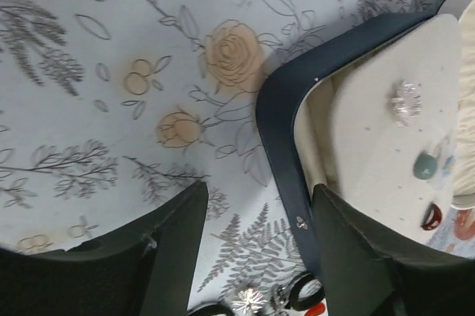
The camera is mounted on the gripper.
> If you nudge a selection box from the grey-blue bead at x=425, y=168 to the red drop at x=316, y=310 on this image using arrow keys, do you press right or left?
Left.
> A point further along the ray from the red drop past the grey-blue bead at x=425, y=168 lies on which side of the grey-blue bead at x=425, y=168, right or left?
Right.
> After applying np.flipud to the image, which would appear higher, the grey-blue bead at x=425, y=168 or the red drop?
The red drop.
